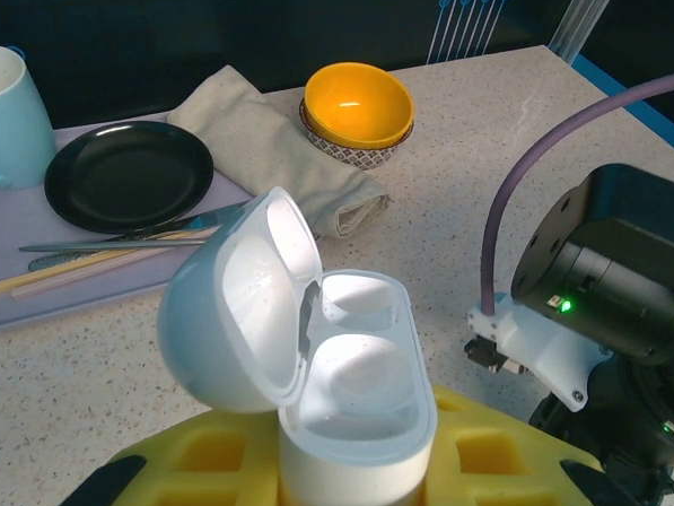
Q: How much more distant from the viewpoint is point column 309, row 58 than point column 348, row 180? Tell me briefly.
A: About 131 mm.
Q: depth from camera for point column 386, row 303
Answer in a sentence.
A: I'd estimate 91 mm.
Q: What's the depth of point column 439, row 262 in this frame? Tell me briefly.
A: Maybe 428 mm.
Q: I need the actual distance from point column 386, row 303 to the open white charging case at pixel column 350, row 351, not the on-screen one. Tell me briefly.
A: About 20 mm, straight-line.
